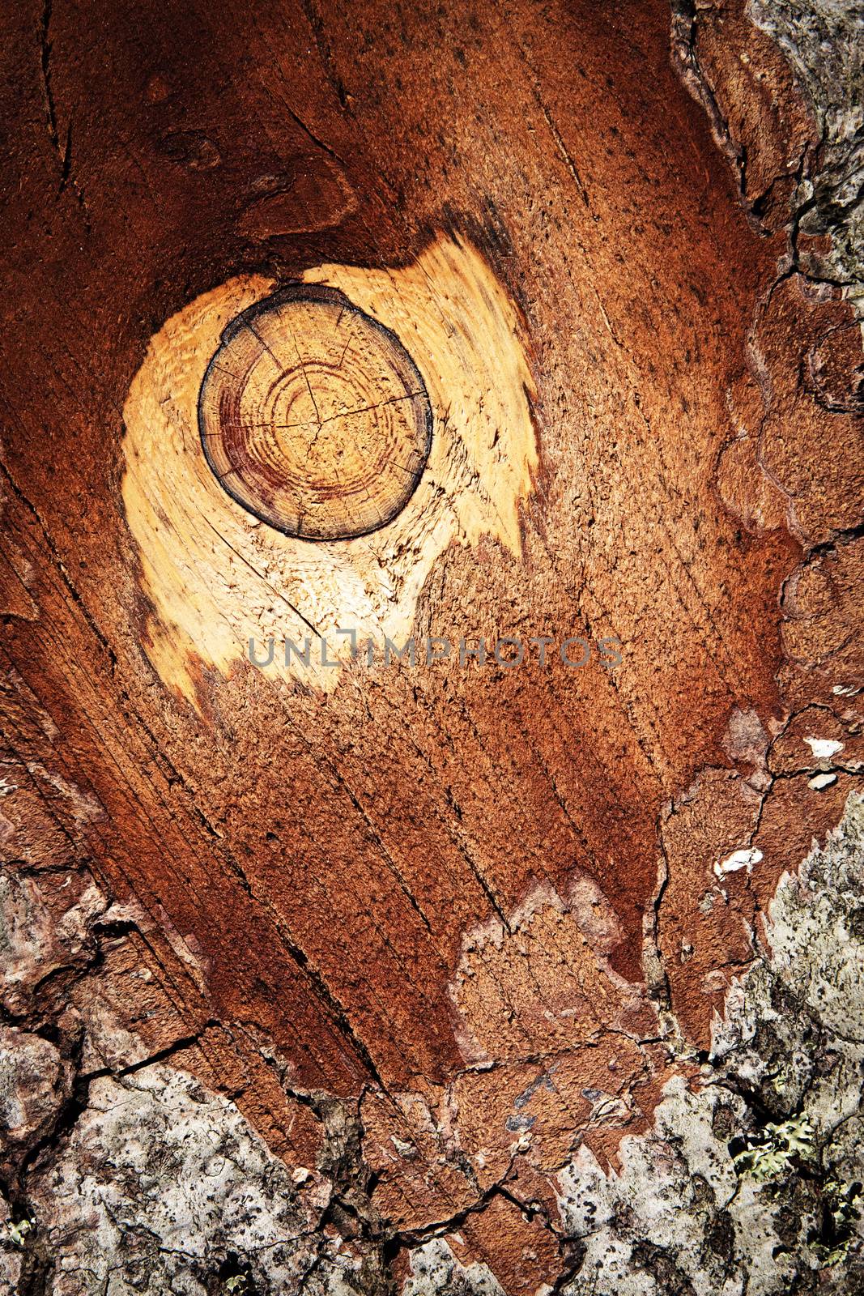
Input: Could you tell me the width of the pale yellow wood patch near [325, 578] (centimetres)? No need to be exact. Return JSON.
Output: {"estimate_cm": 5}
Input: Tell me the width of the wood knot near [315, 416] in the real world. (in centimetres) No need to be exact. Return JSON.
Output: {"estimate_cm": 3}
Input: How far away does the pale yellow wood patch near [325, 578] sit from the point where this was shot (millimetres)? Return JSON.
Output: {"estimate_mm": 98}
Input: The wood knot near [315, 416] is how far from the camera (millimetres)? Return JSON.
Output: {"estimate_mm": 95}
